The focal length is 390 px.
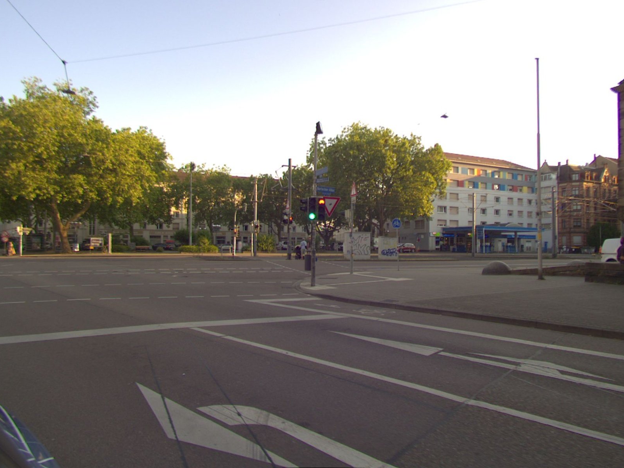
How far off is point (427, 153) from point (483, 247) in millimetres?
27171

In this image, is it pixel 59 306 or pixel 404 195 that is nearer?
pixel 59 306

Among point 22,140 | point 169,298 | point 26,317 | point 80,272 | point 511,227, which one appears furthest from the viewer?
point 511,227

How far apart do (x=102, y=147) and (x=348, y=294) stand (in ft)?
149

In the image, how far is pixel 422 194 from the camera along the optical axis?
56579 millimetres

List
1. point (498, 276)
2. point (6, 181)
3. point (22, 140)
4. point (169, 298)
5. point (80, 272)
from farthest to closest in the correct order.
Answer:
point (22, 140)
point (6, 181)
point (80, 272)
point (498, 276)
point (169, 298)

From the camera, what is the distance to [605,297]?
31.0 feet

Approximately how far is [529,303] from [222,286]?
9.88 meters

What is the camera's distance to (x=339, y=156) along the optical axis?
57757 mm

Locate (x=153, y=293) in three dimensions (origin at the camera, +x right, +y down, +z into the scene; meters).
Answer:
(-4.70, 1.73, 11.69)

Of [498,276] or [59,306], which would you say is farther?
[498,276]

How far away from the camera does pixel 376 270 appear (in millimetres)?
23097

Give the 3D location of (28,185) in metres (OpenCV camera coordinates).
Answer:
(-29.44, -4.89, 41.34)

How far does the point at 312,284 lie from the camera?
602 inches

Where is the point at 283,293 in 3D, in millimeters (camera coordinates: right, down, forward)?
(-889, 1869, 12519)

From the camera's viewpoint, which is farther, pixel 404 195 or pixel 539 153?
pixel 404 195

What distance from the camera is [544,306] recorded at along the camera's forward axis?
27.3 ft

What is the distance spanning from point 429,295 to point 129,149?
4788 centimetres

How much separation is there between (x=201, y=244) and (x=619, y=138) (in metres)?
47.5

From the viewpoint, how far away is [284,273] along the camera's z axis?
20565mm

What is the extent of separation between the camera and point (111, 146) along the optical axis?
45471 millimetres

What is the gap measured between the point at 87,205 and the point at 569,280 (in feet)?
177

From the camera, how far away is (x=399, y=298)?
1006cm
